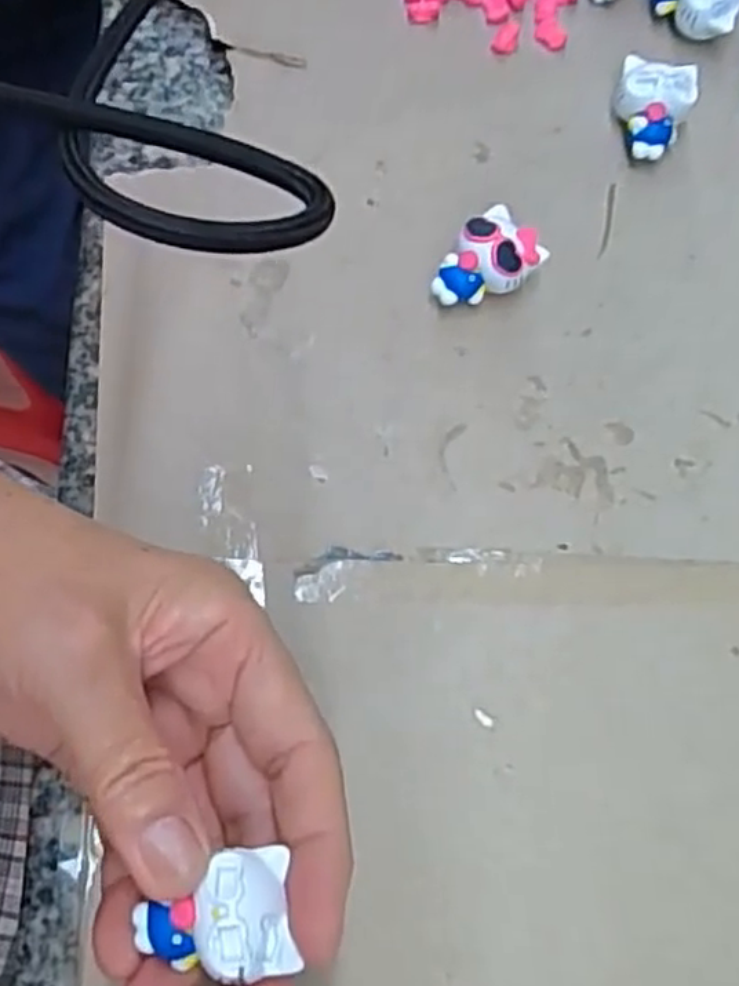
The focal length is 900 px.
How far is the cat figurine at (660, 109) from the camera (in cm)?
31.2
